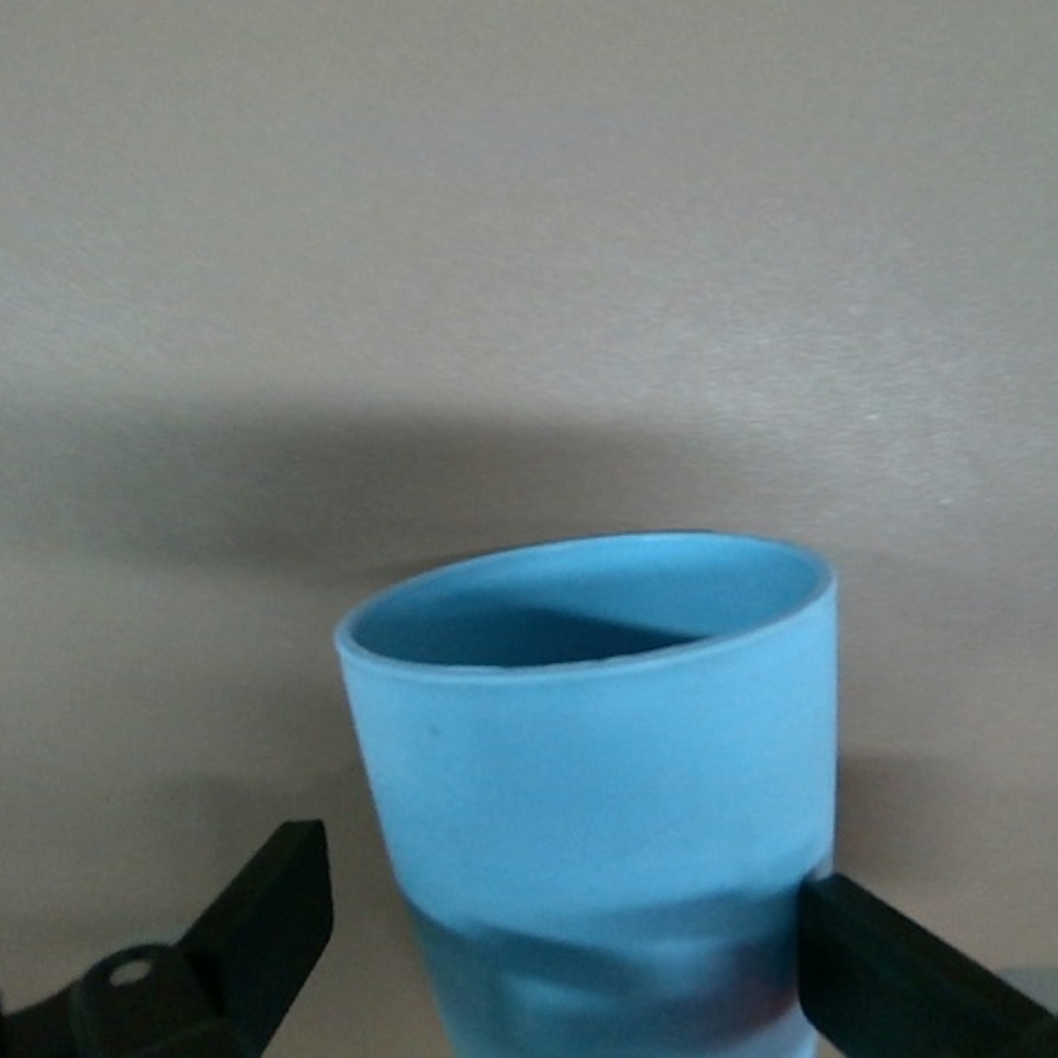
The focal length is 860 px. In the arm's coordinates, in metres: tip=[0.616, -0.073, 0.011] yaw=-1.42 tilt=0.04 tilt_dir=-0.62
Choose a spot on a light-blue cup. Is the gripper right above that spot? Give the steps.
Light-blue cup: at (596, 726)
Going straight down, the gripper lands at: (581, 842)
Offset right in the image: about 0.004 m
Offset up in the image: about 0.038 m
Image right, in the arm's axes = (cos(yaw), sin(yaw)) = (cos(-1.42), sin(-1.42)) = (0.150, -0.989)
Image up, in the arm's axes = (-sin(yaw), cos(yaw)) = (0.989, 0.150)
Move = offset right * image right + offset up * image up = 0.004 * (0.150, -0.989) + 0.038 * (0.989, 0.150) = (0.038, 0.002) m
New position = tip + move = (0.616, -0.073) + (0.038, 0.002) = (0.654, -0.071) m
Length of the move = sqrt(0.038^2 + 0.002^2) = 0.038 m
Lined up (within 0.02 m)? 0.038 >= 0.02, so no
